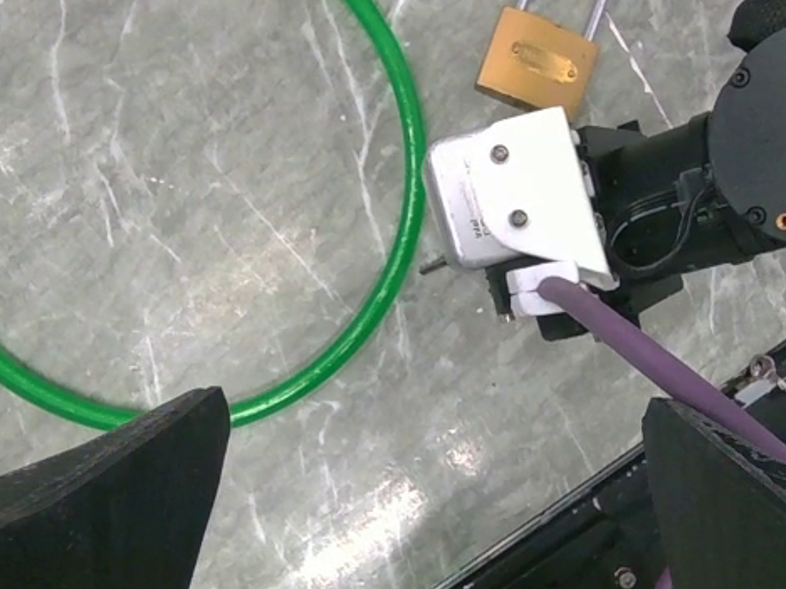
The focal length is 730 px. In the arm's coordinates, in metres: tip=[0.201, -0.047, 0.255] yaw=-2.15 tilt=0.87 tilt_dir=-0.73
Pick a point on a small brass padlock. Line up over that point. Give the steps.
Small brass padlock: at (538, 64)
Going straight down, the gripper lands at: (378, 343)
Offset right in the image ~ 0.082 m
Offset up in the image ~ 0.149 m
Image right, in the arm's axes = (cos(yaw), sin(yaw)) = (cos(-2.15), sin(-2.15)) = (-0.547, -0.837)
Image up, in the arm's axes = (-sin(yaw), cos(yaw)) = (0.837, -0.547)
Move = offset right * image right + offset up * image up = 0.082 * (-0.547, -0.837) + 0.149 * (0.837, -0.547) = (0.080, -0.150) m
New position = tip + move = (0.201, -0.047) + (0.080, -0.150) = (0.281, -0.197) m
Distance to move = sqrt(0.080**2 + (-0.150)**2) = 0.170 m
Lined up already (within 0.02 m)? 0.170 >= 0.02, so no
